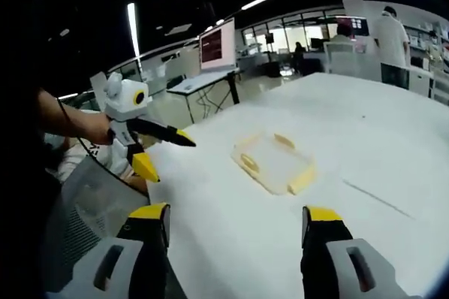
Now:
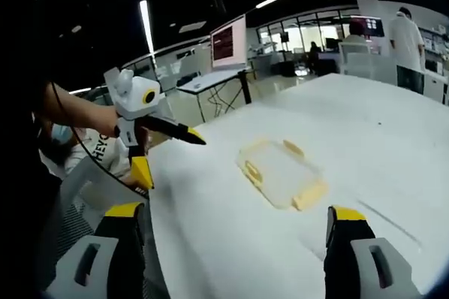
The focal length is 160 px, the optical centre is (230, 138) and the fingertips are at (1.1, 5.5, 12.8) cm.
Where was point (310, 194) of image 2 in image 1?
[303, 180]
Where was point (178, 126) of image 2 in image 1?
[167, 128]
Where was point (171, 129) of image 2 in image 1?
[161, 131]
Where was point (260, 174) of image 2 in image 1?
[256, 165]
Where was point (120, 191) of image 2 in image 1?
[122, 191]
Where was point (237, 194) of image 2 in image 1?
[236, 185]
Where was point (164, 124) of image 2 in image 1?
[154, 126]
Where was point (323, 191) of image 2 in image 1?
[315, 178]
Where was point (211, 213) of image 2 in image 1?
[212, 203]
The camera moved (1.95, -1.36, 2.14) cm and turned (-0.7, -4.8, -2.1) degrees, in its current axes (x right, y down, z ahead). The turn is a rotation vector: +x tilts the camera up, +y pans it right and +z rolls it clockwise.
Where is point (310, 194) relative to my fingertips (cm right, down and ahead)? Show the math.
Same point in image 1: (303, 180)
Lens distortion: too large to triangulate
Depth ≈ 21.3 cm
Right of the camera ≈ 12.1 cm
Down from the camera ≈ 8.5 cm
Offset = (right, down, depth) - fingertips = (12.1, 8.5, 21.3) - (1.1, 5.5, 12.8) = (11.0, 3.0, 8.5) cm
Between the fingers? no
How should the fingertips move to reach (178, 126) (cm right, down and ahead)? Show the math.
Same point in image 1: (167, 128)
Lens distortion: small
Without the rotation = (167, 128) rotated by (0.7, 4.8, 2.1) degrees = (182, 124)
Parallax in x = 182 - 178 = 4 px, too small to triangulate
Depth ≈ 30.1 cm
Right of the camera ≈ -10.3 cm
Down from the camera ≈ -2.3 cm
Offset = (right, down, depth) - fingertips = (-10.3, -2.3, 30.1) - (1.1, 5.5, 12.8) = (-11.4, -7.8, 17.3) cm
Between the fingers? no
